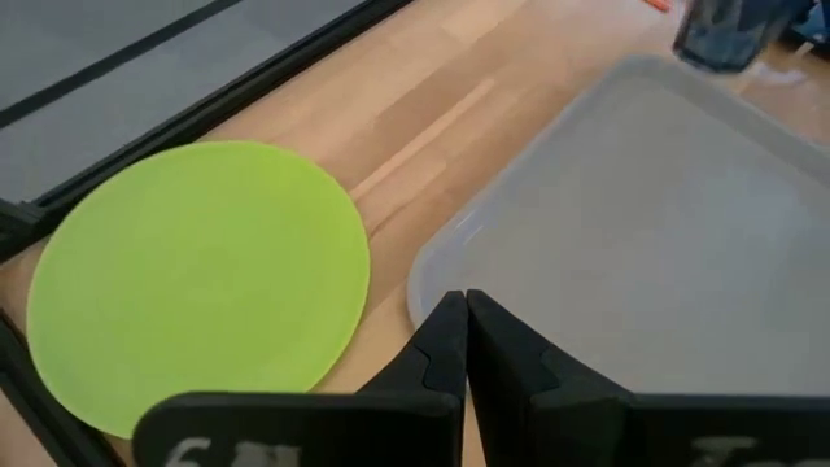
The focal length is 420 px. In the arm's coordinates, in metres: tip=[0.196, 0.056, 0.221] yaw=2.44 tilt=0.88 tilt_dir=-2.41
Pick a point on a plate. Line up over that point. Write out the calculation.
Plate: pixel (196, 286)
Going straight down, the gripper lands at: (380, 419)
Error right in the picture ≈ -0.154 m
Error up in the picture ≈ 0.097 m
Picture right, in the arm's axes = (cos(yaw), sin(yaw)) = (cos(2.44), sin(2.44)) = (-0.764, 0.645)
Picture up, in the arm's axes = (-sin(yaw), cos(yaw)) = (-0.645, -0.764)
Move = error right · picture right + error up · picture up = -0.154 · (-0.764, 0.645) + 0.097 · (-0.645, -0.764) = (0.055, -0.173) m
Goal = tip + move = (0.196, 0.056) + (0.055, -0.173) = (0.251, -0.117) m
Length of the move = √(0.055² + (-0.173)²) = 0.182 m
Lined up before the move (within 0.02 m)? 0.182 ≥ 0.02, so no
